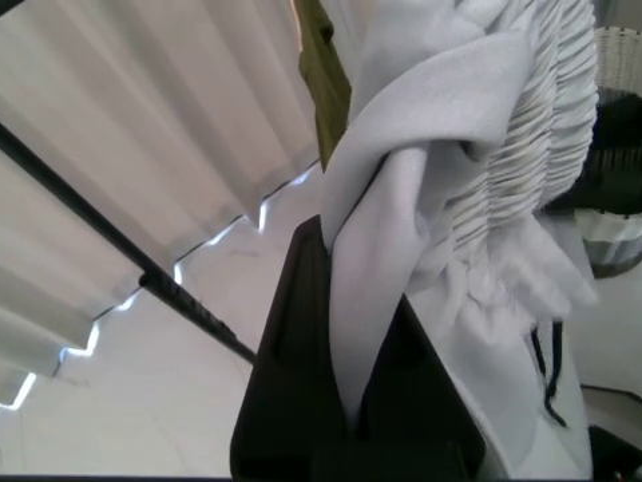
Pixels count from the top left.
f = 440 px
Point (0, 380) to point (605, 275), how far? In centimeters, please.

193.8 cm

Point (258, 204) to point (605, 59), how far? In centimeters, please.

112.7 cm

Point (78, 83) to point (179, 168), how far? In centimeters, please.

40.2 cm

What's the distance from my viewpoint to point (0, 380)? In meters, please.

1.453 m

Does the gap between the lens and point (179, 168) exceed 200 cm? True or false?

False

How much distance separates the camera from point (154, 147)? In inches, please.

51.0 in

